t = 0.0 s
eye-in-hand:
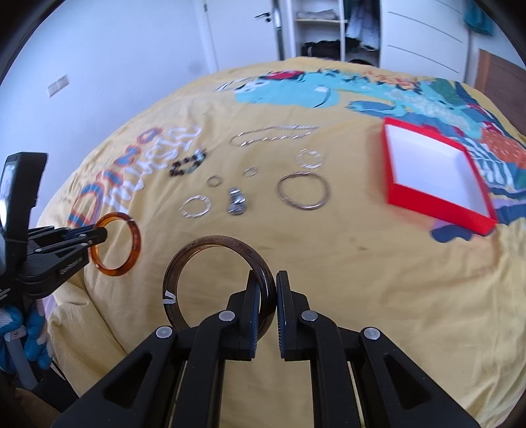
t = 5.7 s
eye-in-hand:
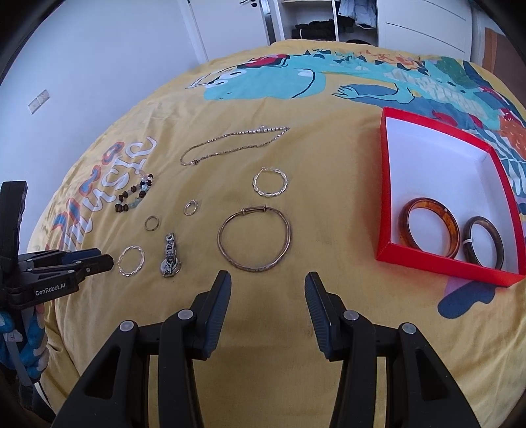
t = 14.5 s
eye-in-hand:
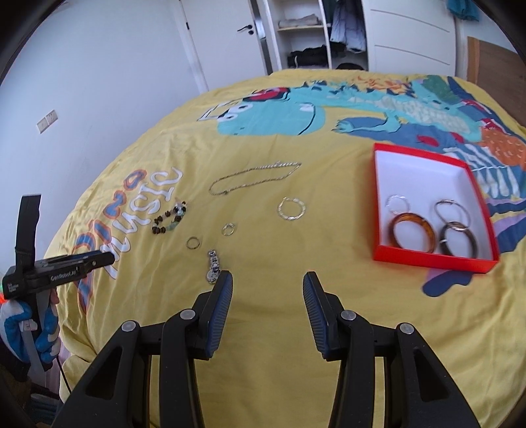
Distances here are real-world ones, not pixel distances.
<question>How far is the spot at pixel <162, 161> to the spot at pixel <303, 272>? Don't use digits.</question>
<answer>forty-eight centimetres</answer>
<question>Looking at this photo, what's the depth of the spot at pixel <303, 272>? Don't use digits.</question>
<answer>twenty-three centimetres</answer>
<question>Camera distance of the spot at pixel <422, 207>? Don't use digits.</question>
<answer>twenty-four centimetres</answer>
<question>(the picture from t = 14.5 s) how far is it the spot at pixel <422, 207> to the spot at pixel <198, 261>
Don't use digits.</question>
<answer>thirty-five centimetres</answer>
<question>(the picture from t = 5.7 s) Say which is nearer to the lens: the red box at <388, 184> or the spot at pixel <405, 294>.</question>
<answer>the spot at pixel <405, 294></answer>
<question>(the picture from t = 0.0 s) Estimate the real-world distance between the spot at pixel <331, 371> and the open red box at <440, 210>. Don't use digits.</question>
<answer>twenty-seven centimetres</answer>
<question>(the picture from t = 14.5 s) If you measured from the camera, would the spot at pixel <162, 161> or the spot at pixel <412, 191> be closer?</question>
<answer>the spot at pixel <412, 191></answer>
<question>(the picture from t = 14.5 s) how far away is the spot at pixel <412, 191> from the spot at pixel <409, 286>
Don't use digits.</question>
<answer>seventeen centimetres</answer>
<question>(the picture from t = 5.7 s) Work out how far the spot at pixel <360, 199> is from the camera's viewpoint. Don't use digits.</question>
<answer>nineteen centimetres</answer>
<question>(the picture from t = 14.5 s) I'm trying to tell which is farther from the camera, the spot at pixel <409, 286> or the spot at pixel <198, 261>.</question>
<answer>the spot at pixel <198, 261></answer>
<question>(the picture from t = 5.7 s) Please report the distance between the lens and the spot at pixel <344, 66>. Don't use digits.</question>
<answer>forty-three centimetres</answer>
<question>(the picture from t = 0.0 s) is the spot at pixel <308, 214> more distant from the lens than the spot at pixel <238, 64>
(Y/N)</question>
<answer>N</answer>
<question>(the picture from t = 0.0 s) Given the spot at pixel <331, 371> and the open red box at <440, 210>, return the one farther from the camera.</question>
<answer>the open red box at <440, 210></answer>
